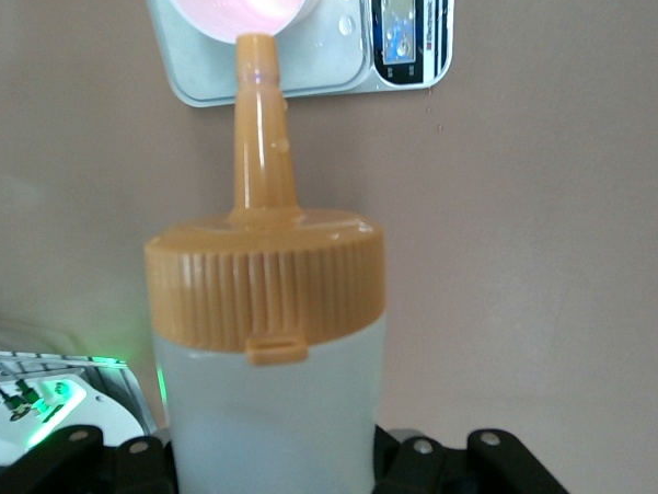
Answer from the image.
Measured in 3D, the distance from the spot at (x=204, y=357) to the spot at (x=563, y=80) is 315 mm.
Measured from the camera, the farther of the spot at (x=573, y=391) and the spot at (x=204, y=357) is the spot at (x=573, y=391).
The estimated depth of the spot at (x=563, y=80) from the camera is 293 mm.
